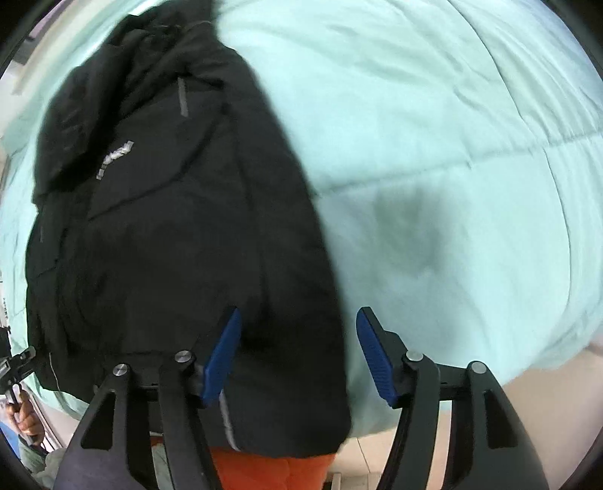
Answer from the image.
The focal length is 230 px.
* **the mint bed at (452, 132) ↔ point (205, 129) distance:** 205 millimeters
* **shallower of point (419, 375) and the mint bed at (452, 132):** point (419, 375)
* **depth to point (308, 354):** 137 millimeters
* **depth of point (205, 129):** 168 millimeters
* **point (184, 379) depth estimate:** 61 millimeters
* **point (184, 379) distance from point (308, 354):** 90 millimeters
